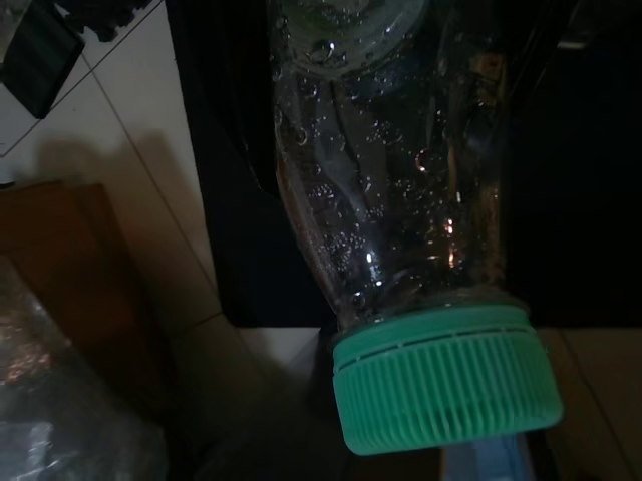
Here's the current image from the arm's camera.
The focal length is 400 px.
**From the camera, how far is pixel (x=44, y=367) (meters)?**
0.580 meters

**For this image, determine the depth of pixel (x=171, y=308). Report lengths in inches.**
36.4 inches

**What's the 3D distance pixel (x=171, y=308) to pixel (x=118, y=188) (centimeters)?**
29.8 centimeters

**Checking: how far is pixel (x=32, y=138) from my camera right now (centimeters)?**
94.2 centimeters

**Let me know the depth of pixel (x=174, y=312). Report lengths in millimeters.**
923 millimeters

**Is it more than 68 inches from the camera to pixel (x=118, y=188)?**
No

